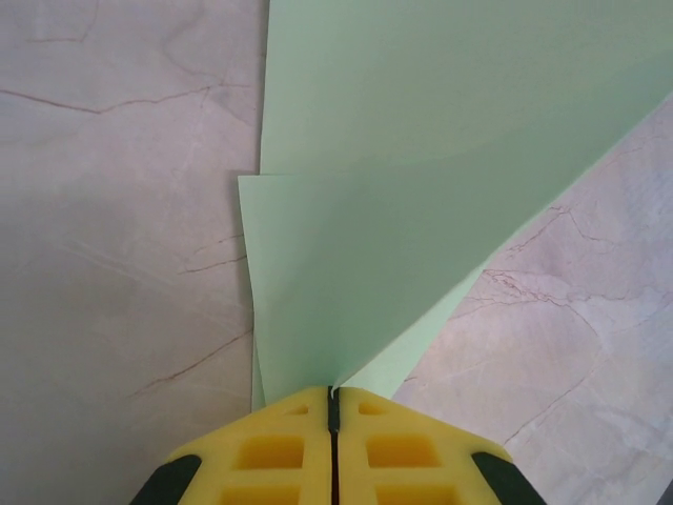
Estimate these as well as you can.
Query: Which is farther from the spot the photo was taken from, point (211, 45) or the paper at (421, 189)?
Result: The paper at (421, 189).
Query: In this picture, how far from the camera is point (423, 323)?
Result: 11.6 cm.
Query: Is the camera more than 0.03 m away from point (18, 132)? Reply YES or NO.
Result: YES.
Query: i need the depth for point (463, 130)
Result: 12.9 cm.
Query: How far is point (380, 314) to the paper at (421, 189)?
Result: 3.7 cm.
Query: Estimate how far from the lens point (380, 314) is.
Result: 10.7 cm.
